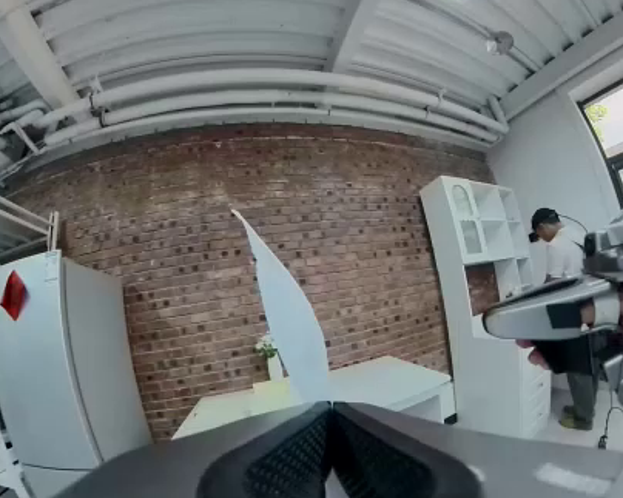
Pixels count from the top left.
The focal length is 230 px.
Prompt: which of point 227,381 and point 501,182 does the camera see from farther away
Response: point 501,182

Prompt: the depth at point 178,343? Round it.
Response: approx. 120 cm

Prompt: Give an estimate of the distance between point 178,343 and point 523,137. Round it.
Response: approx. 358 cm

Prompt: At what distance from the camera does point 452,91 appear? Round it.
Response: approx. 197 cm

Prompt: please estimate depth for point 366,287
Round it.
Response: approx. 154 cm

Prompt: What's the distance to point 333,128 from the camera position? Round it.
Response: approx. 187 cm

